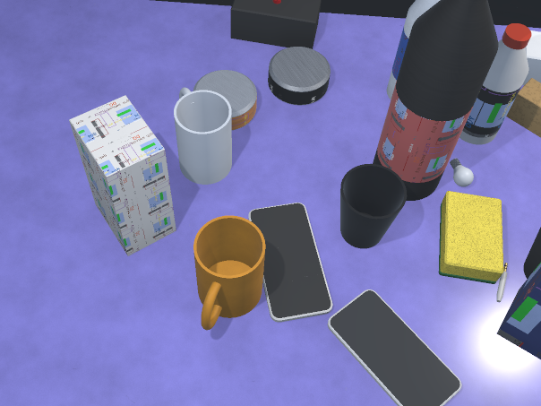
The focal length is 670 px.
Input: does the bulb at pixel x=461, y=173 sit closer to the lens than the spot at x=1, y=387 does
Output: no
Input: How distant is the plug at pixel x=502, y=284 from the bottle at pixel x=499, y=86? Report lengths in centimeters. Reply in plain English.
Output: The straight-line distance between the bottle at pixel x=499, y=86 and the plug at pixel x=502, y=284 is 23.7 cm.
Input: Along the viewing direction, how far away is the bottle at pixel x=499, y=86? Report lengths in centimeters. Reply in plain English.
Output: From where the picture was taken, the bottle at pixel x=499, y=86 is about 81.1 cm away.
